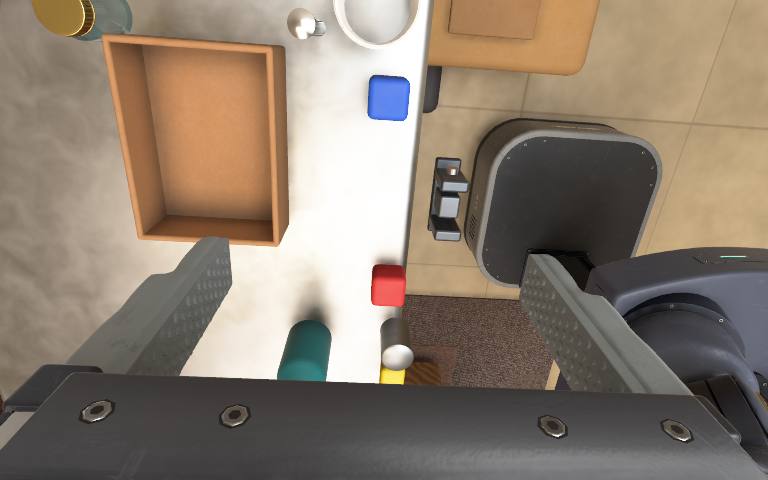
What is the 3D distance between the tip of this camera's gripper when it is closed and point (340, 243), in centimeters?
48.7

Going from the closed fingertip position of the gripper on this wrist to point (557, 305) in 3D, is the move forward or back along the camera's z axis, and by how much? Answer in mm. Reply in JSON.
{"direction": "back", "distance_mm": 28}

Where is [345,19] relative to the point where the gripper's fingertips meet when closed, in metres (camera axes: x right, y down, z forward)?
(-0.043, -0.265, 0.332)

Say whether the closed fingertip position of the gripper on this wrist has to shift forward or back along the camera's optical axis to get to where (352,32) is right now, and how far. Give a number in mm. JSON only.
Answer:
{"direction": "forward", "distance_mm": 318}

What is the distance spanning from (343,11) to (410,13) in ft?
0.255

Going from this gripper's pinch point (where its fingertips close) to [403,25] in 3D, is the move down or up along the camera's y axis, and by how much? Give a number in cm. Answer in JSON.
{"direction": "up", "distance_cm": 27.1}

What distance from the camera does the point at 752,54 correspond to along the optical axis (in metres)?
1.279

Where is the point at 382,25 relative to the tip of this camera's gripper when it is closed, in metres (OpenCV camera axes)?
(0.000, -0.271, 0.356)

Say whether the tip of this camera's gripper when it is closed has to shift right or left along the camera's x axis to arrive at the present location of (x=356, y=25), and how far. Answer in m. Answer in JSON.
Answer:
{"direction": "left", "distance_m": 0.032}

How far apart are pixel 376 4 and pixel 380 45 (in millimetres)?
100

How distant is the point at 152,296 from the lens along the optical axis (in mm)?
117

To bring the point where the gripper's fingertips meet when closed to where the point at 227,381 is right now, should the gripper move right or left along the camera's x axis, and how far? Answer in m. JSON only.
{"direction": "left", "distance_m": 0.025}

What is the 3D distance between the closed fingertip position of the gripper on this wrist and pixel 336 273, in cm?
51.1

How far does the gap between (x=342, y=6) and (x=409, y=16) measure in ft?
0.260

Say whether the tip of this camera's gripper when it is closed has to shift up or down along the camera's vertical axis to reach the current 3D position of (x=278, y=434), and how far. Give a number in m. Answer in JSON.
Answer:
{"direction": "down", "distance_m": 0.018}

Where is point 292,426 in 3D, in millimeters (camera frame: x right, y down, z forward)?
(-14, 29, 66)

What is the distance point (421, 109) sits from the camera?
1.882 ft

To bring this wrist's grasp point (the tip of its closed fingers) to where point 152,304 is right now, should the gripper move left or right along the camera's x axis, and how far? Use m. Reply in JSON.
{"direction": "left", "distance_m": 0.060}

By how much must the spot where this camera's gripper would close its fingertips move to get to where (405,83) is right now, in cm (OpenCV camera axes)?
(2.7, -19.6, 34.4)

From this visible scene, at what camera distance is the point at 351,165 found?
23.49 inches
